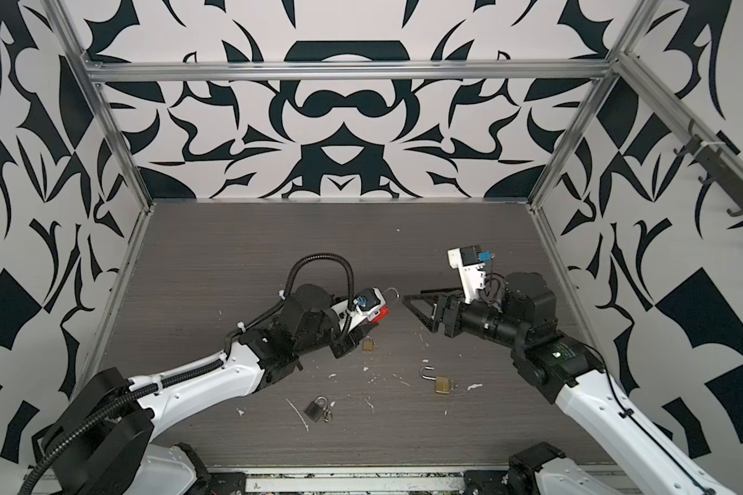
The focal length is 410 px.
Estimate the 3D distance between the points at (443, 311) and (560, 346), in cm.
16.4
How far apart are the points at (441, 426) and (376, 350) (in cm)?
20.4
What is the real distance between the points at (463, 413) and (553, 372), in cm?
36.7
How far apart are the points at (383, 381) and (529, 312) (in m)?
0.428
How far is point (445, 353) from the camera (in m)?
0.939
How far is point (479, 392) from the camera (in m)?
0.884
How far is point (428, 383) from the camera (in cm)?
89.6
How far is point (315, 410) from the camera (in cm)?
85.0
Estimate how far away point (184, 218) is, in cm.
125.4
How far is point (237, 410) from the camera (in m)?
0.856
